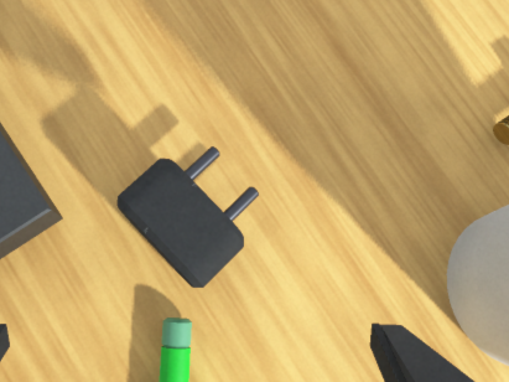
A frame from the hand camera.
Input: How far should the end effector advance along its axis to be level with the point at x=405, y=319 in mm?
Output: Something like 52mm.
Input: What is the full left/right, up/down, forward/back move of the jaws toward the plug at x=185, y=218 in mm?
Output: You'd move 3mm left, 13mm up and 38mm forward.
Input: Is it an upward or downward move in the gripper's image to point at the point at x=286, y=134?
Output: That's a move up.
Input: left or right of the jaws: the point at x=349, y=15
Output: Looks like right.
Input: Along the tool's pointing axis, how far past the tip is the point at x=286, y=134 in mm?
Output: 81mm more.
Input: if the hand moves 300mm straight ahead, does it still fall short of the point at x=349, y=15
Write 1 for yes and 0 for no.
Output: 0
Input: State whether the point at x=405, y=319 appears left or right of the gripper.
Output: Confirmed: right.
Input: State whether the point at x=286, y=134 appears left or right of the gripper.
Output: Right, no doubt.
